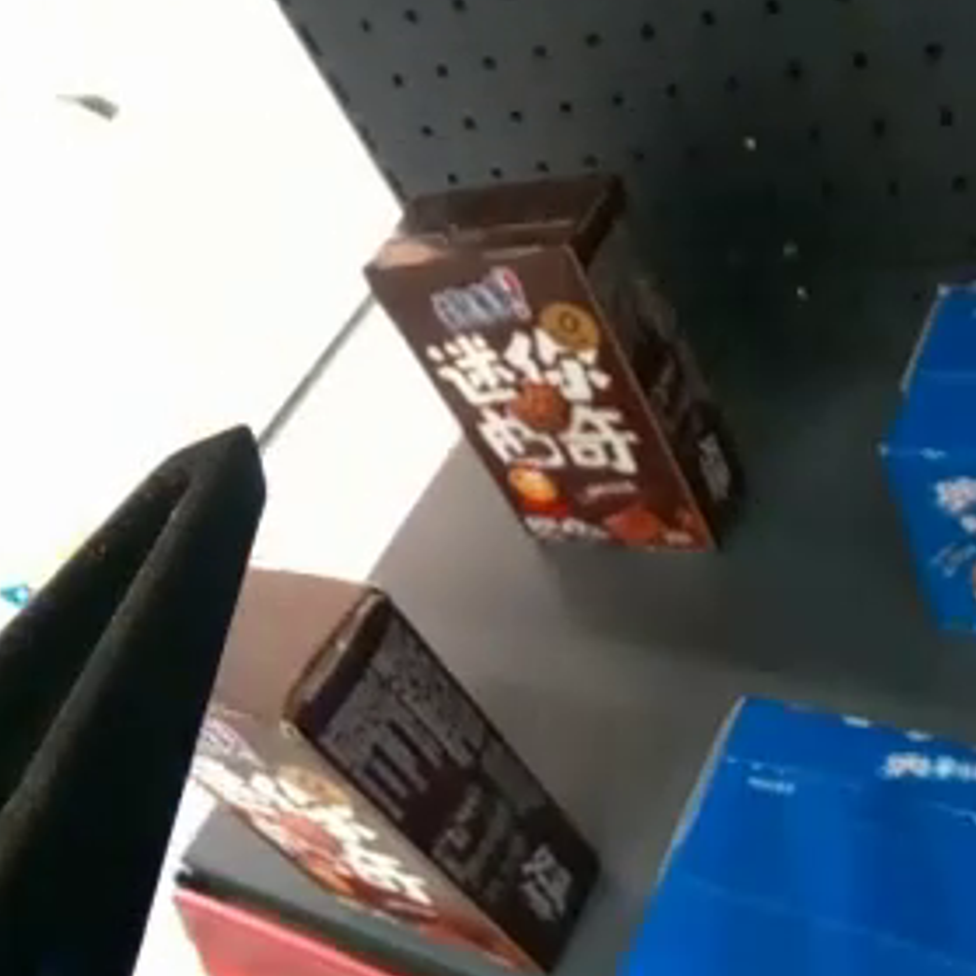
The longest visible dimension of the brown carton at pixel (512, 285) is 150 mm.
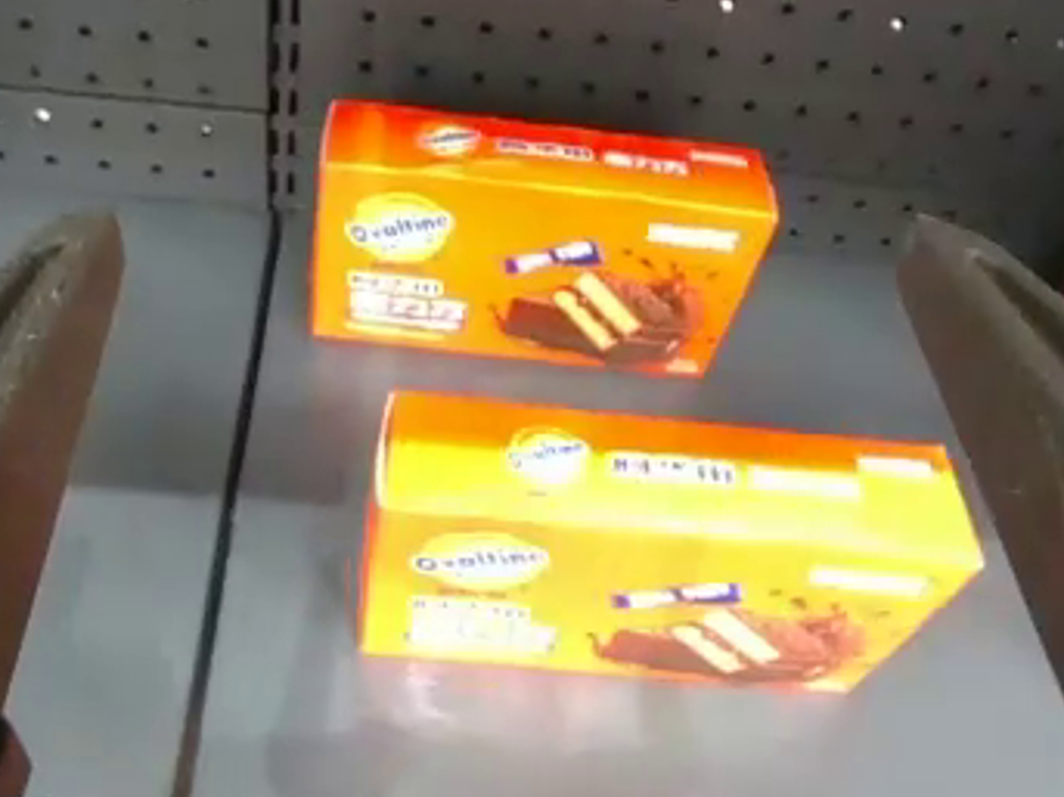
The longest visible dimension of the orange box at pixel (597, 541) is 176 mm.
